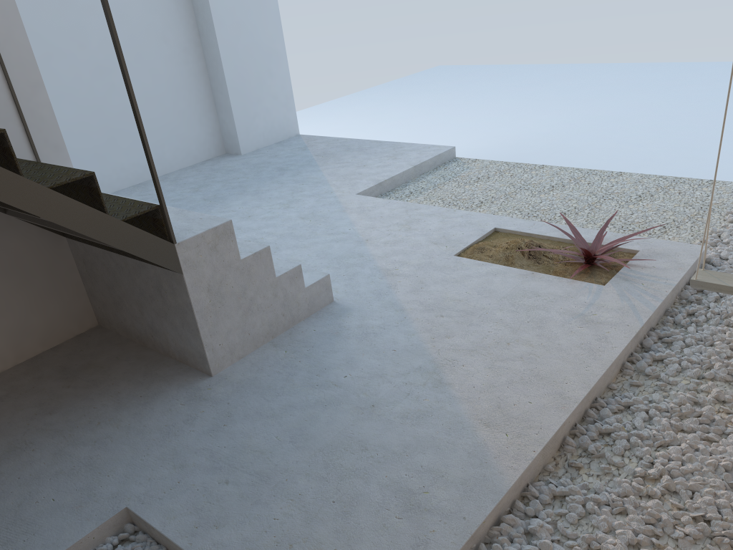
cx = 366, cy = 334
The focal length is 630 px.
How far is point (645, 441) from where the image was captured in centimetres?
261

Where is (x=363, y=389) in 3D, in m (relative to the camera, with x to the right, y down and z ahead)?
(-0.02, 0.26, 2.99)

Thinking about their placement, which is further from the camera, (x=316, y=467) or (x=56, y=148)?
(x=56, y=148)

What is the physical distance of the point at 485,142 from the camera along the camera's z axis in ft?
31.4

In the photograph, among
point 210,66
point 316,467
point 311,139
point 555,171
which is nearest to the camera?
point 316,467

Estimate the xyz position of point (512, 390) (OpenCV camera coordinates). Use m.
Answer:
(0.66, 0.25, 2.85)

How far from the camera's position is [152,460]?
8.91ft

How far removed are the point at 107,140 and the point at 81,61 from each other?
75cm

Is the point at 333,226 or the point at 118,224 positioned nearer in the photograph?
the point at 118,224

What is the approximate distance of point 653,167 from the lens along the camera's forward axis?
7623mm

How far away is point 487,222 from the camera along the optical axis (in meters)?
4.66

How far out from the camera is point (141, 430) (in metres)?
2.92

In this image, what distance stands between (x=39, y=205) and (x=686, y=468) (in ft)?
8.71

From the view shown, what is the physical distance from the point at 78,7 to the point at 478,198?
415 cm

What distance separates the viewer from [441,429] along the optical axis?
2673 millimetres

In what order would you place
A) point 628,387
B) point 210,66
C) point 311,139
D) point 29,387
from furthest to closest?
point 311,139
point 210,66
point 29,387
point 628,387

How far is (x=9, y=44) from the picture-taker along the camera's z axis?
3.19 meters

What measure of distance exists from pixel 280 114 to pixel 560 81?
307 inches

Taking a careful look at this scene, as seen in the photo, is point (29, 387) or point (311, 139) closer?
point (29, 387)

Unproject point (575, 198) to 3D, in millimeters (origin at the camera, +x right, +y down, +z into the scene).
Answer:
(1720, -1117, 5192)

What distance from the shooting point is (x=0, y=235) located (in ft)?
11.1

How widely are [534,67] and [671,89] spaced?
4.44 meters

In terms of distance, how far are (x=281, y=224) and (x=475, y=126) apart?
21.2 feet
